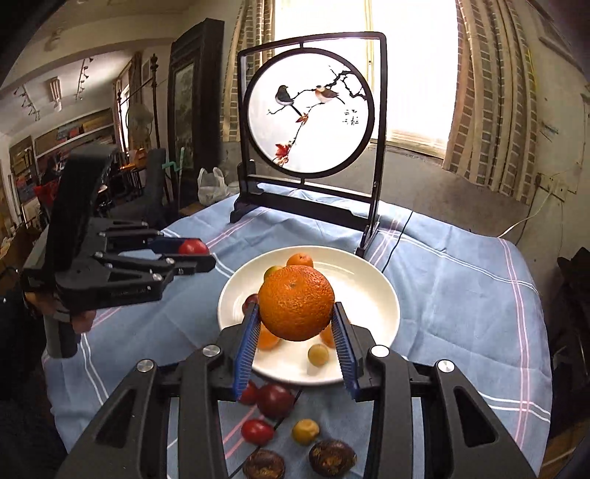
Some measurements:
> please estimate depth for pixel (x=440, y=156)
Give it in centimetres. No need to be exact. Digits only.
81
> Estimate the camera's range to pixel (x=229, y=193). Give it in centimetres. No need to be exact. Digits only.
133
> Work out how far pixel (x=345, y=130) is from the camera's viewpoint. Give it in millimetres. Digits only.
398
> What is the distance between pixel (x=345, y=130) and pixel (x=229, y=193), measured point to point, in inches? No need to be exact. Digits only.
42
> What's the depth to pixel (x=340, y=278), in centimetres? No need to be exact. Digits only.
38
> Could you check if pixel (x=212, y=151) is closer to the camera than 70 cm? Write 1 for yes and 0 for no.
0
